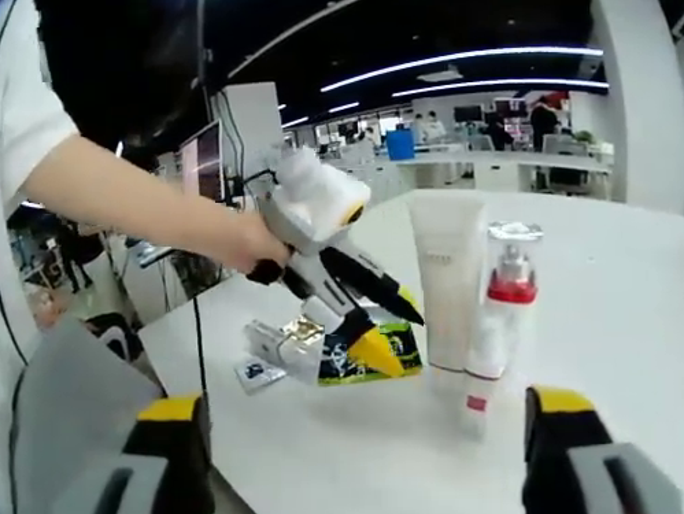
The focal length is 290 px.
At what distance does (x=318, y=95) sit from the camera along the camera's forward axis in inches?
196.27

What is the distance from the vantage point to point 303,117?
5168 mm

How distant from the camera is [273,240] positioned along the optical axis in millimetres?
242

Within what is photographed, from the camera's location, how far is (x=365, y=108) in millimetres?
5058

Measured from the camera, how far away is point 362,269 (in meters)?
0.275

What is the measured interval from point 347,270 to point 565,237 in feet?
1.798

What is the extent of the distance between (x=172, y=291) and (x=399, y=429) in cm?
198.4

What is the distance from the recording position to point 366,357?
238 millimetres

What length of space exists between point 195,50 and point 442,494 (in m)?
0.732

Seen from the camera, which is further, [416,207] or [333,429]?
[333,429]

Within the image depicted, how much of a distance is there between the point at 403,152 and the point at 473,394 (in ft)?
9.837

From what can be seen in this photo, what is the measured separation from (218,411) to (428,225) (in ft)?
0.964

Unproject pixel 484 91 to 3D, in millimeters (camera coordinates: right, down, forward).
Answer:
(2677, -3272, 4401)

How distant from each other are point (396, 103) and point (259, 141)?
107.06 inches

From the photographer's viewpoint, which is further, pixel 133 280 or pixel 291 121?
pixel 291 121

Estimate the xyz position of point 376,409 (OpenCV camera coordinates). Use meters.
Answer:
(0.031, 0.147, 0.249)

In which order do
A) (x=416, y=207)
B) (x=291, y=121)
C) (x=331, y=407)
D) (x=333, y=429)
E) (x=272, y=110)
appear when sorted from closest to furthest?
(x=416, y=207) < (x=333, y=429) < (x=331, y=407) < (x=272, y=110) < (x=291, y=121)

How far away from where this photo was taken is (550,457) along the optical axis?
47 millimetres

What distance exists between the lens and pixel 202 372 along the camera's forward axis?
0.343m

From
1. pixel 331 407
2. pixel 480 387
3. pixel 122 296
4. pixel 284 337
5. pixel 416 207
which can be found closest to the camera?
pixel 480 387

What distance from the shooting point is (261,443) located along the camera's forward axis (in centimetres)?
22.8

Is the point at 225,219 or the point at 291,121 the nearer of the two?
the point at 225,219

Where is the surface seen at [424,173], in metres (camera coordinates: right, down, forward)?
(0.901, -0.939, 3.017)
